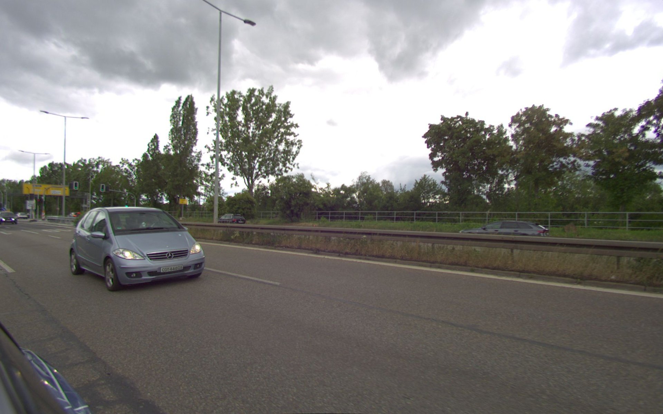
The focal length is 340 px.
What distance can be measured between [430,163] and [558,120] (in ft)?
38.5

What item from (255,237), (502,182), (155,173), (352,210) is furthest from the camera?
(155,173)

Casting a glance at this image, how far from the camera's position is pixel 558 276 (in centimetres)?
693

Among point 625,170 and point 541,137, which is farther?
point 541,137

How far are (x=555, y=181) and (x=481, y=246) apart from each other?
27795mm

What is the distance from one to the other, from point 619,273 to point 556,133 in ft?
76.9

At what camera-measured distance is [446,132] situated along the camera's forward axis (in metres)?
32.1

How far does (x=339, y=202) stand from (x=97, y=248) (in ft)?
117

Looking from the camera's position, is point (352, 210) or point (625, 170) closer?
point (625, 170)

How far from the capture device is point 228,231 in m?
15.1

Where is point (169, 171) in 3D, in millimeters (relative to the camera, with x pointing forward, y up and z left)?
(57253, 5476, 26046)

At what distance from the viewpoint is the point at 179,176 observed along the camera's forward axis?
5622 cm

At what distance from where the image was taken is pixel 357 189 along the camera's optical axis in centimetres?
4424

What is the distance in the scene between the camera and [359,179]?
46.8 m

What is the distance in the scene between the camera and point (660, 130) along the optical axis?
25453 mm

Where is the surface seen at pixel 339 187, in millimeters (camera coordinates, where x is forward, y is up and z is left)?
(43949, 2228, -1752)

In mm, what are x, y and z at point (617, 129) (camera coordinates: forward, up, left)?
(24720, 5339, -20922)

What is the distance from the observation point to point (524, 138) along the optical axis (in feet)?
89.4

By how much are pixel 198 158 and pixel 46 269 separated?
175 feet

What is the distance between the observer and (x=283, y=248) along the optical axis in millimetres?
12372

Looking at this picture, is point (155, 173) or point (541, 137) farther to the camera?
point (155, 173)

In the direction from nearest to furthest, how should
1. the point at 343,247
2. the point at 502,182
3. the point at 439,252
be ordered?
the point at 439,252, the point at 343,247, the point at 502,182

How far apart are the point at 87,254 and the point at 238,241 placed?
712cm
